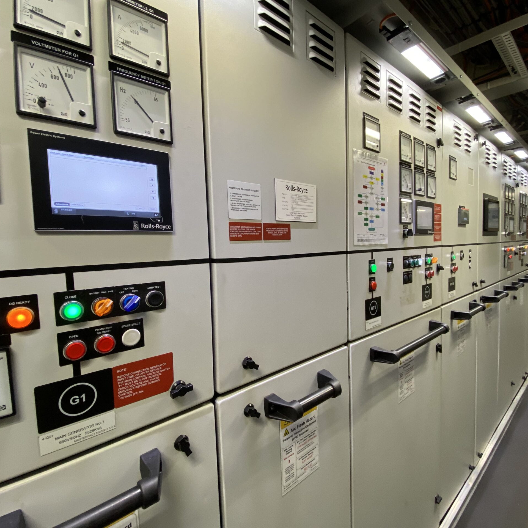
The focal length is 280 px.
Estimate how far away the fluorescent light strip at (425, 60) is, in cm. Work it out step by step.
Edges: (408, 48), (437, 77)
Physical size ≈ 19.2 cm
Apparent size = √((437 - 408)² + (77 - 48)²) = 41 px
Depth = focal length × physical size / apparent size = 280 × 19.2 / 41 = 131.1 cm
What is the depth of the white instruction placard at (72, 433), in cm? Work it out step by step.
Edges: (39, 446), (115, 418)
Physical size ≈ 16.3 cm
Apparent size = √((115 - 39)² + (446 - 418)²) = 81 px
Depth = focal length × physical size / apparent size = 280 × 16.3 / 81 = 56.3 cm
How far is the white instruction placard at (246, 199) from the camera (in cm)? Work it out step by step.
Edges: (244, 182), (244, 219)
Physical size ≈ 10.7 cm
Apparent size = 219 - 182 = 37 px
Depth = focal length × physical size / apparent size = 280 × 10.7 / 37 = 81.0 cm
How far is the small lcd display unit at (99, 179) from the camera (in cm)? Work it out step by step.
Edges: (30, 179), (170, 179)
Physical size ≈ 28.8 cm
Apparent size = 170 - 30 = 140 px
Depth = focal length × physical size / apparent size = 280 × 28.8 / 140 = 57.6 cm
